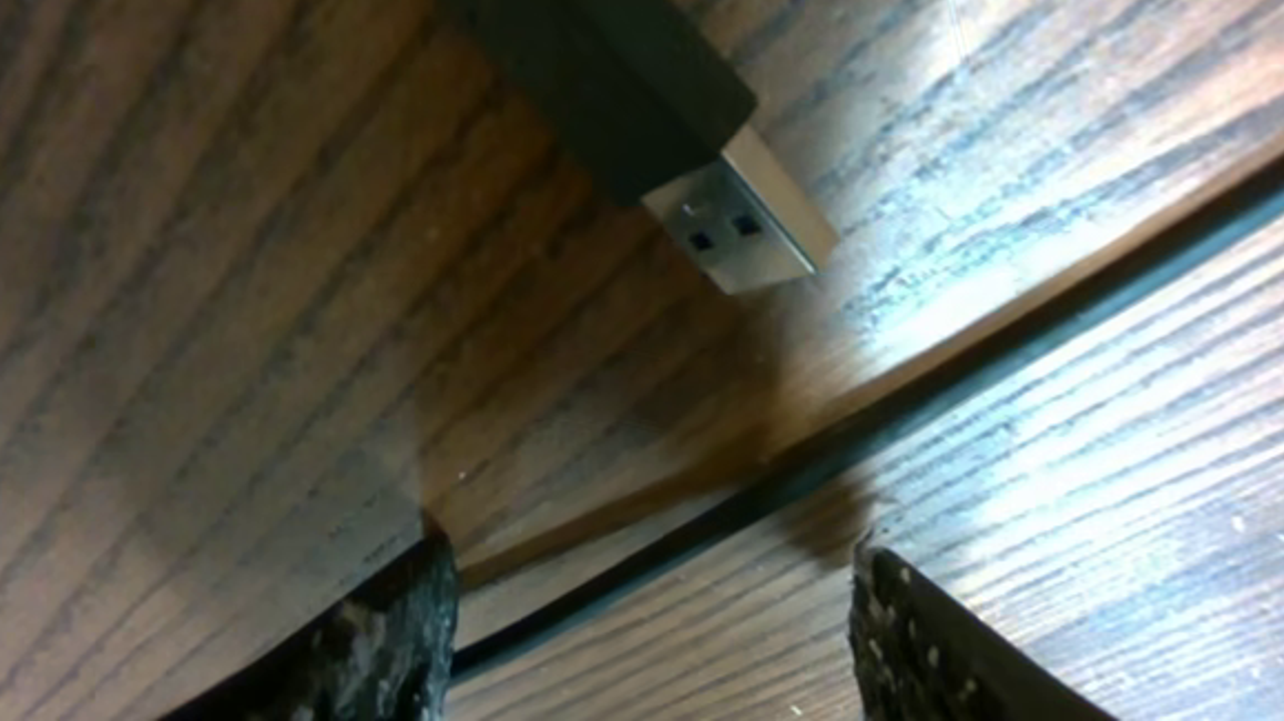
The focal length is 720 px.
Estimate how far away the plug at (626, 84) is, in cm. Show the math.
Actual size ≈ 1.4 cm
Endpoints: (562, 141), (695, 26)
Apparent size = √((695 - 562)² + (141 - 26)²) = 176 px
Distance = focal length · actual size / apparent size = 720 · 1.4 / 176 = 5.7 cm
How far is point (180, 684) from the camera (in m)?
0.11
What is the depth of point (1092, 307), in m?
0.08
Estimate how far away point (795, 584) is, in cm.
10.2
